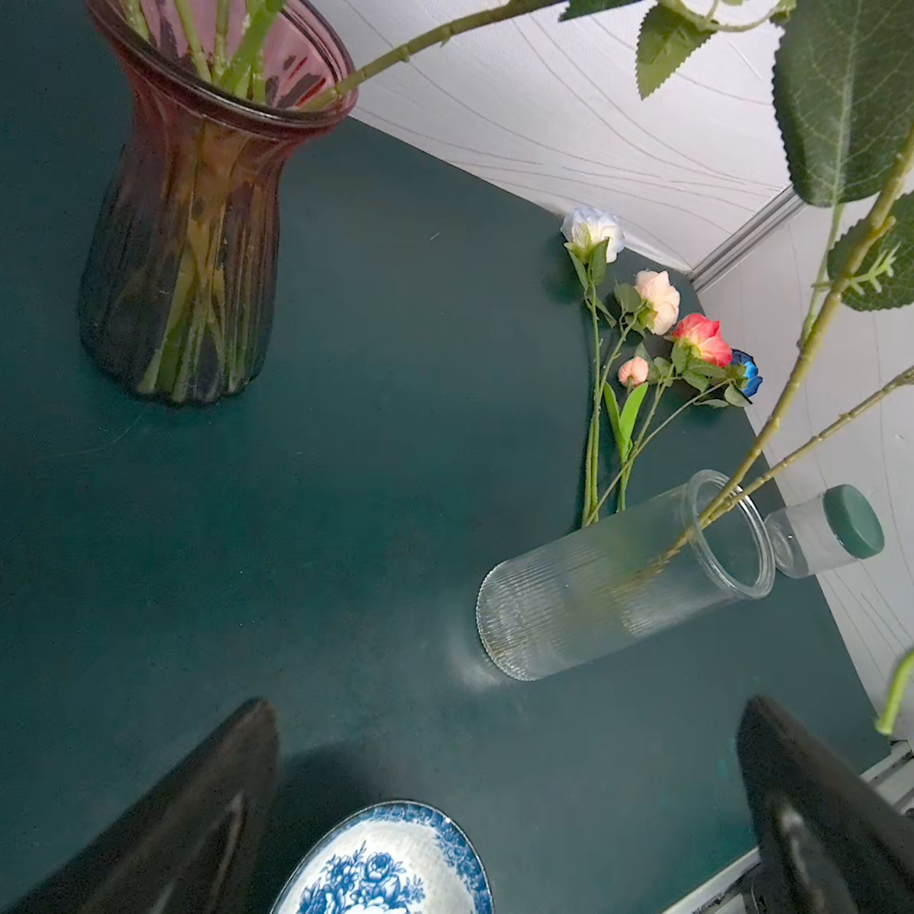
[request] left/right + up/down from the gripper's centerline to the blue-and-white bowl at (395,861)
Give it in millimeters. Answer in a sentence.
[reply] Slide 60 millimetres left and 224 millimetres down.
[request] Which one, up or down in the camera frame, makes the tool point straight at the dark vase? Tell me briefly.
[reply] Up in the wrist-cam view.
[request] To get my fingers lined up with the dark vase, which way and how far do I move sideways (millimeters)? Tell me briefly.
[reply] Close to 173 millimetres left.
